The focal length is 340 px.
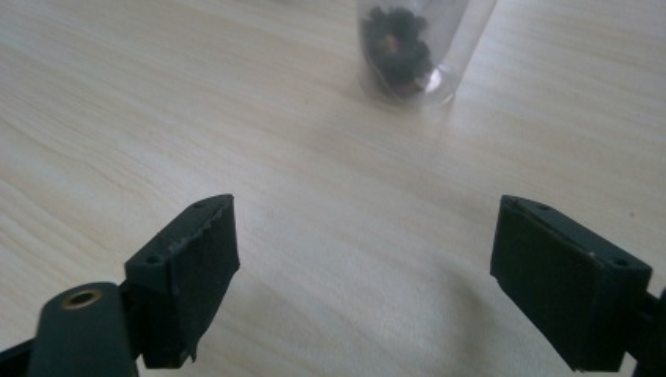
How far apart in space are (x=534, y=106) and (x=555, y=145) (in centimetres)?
2.4

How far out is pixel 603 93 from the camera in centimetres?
16.6

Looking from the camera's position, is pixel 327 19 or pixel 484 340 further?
pixel 327 19

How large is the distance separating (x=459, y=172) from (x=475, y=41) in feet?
0.298

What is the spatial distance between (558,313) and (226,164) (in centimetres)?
12.3

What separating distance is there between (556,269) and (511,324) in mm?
51

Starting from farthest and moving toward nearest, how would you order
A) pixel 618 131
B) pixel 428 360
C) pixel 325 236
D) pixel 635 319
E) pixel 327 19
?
pixel 327 19
pixel 618 131
pixel 325 236
pixel 428 360
pixel 635 319

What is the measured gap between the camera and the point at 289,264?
12.2cm

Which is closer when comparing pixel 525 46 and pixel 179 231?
pixel 179 231

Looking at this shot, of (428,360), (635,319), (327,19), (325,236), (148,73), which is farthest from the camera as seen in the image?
(327,19)

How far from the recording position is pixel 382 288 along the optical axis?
0.385ft

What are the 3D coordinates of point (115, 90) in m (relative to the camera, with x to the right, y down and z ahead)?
(-0.108, -0.049, 0.169)

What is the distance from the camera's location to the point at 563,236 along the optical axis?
0.230 ft

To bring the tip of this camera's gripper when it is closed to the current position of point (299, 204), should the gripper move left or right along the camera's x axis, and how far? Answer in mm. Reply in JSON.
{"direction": "left", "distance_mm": 22}

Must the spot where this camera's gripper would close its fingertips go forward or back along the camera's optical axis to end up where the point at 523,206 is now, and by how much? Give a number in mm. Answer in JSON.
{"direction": "back", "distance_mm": 30}

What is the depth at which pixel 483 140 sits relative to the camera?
5.95 inches

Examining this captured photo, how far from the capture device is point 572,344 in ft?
0.221

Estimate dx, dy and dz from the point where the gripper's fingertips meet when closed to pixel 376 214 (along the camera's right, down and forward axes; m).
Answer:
(0.008, 0.003, 0.019)

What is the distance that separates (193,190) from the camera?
0.137m

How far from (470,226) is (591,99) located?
99 mm

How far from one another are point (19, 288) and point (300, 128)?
0.390ft

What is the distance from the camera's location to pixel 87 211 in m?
0.133

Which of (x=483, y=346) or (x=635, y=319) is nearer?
(x=635, y=319)

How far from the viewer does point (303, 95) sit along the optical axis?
16.6cm

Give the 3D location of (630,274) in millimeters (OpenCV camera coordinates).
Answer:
(53, 15, 60)

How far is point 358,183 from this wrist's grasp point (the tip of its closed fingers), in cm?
2.8

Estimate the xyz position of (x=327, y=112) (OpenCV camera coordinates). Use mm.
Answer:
(-2, -36, 160)
